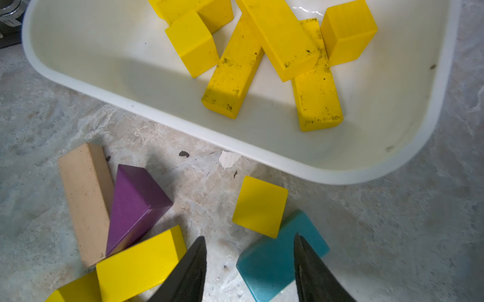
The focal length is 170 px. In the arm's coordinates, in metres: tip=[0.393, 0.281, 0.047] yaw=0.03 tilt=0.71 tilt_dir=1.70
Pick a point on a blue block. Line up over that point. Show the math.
Blue block: at (266, 261)
Going straight down, the gripper lands at: (251, 230)
Error right in the picture ≈ 0.012 m
Error up in the picture ≈ -0.015 m
Picture right, in the arm's axes = (cos(yaw), sin(yaw)) = (cos(0.03), sin(0.03)) = (1.000, 0.030)
Picture up, in the arm's axes = (-sin(yaw), cos(yaw)) = (-0.030, 1.000)
Move = error right * picture right + error up * picture up = 0.012 * (1.000, 0.030) + (-0.015) * (-0.030, 1.000) = (0.012, -0.015) m
Goal = tip + move = (0.393, 0.281) + (0.012, -0.015) = (0.405, 0.266) m
Length of the move = sqrt(0.012^2 + (-0.015)^2) = 0.019 m
Lined up before the move (within 0.02 m)? 0.019 < 0.02, so yes
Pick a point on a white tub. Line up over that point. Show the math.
White tub: at (96, 45)
Going straight down, the gripper lands at: (251, 230)
Error right in the picture ≈ -0.129 m
Error up in the picture ≈ 0.139 m
Picture right, in the arm's axes = (cos(yaw), sin(yaw)) = (cos(0.03), sin(0.03)) = (1.000, 0.030)
Picture up, in the arm's axes = (-sin(yaw), cos(yaw)) = (-0.030, 1.000)
Move = error right * picture right + error up * picture up = -0.129 * (1.000, 0.030) + 0.139 * (-0.030, 1.000) = (-0.133, 0.135) m
Goal = tip + move = (0.393, 0.281) + (-0.133, 0.135) = (0.260, 0.416) m
Length of the move = sqrt((-0.133)^2 + 0.135^2) = 0.190 m
Lined up before the move (within 0.02 m)? 0.190 >= 0.02, so no
